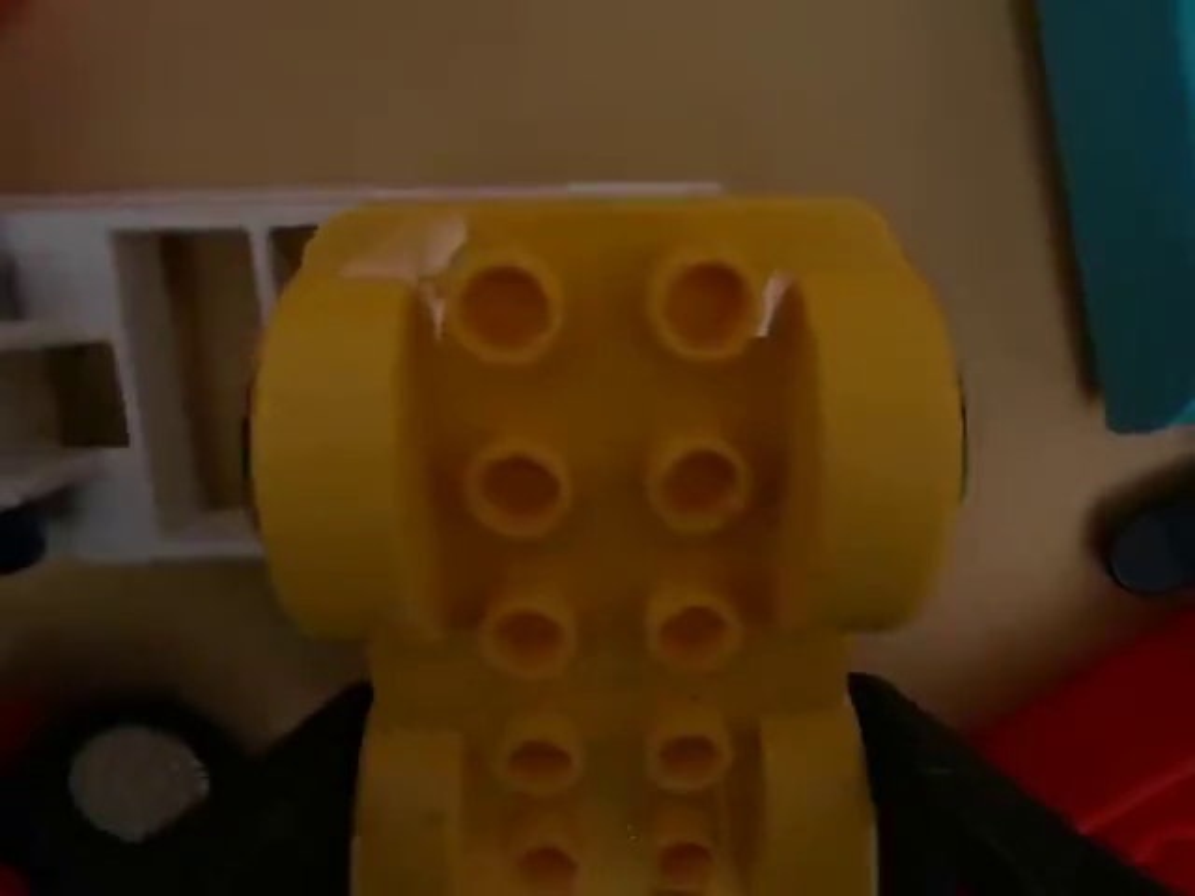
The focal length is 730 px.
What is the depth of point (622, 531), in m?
0.068
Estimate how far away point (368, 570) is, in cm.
6.1
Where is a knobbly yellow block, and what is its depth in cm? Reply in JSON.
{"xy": [605, 568], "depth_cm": 6.9}
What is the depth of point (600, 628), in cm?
7.1
